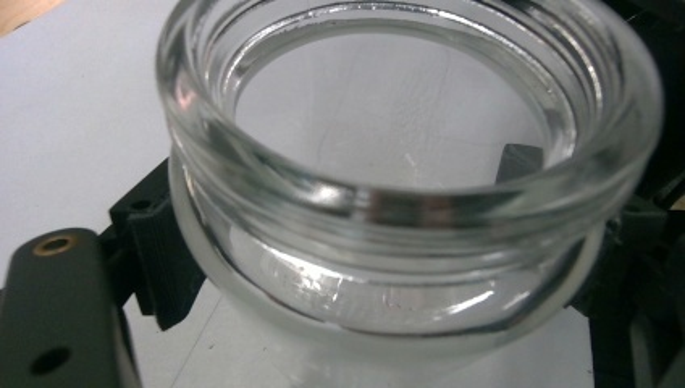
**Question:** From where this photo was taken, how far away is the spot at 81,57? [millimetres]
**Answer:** 304mm

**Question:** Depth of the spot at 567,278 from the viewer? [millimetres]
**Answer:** 75mm

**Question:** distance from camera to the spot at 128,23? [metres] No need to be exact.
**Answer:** 0.34m

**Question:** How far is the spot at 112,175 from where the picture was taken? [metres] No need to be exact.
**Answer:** 0.24m

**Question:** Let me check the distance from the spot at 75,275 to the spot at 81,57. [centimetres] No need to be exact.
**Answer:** 33cm

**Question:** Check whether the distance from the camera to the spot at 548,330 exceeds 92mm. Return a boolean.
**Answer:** true

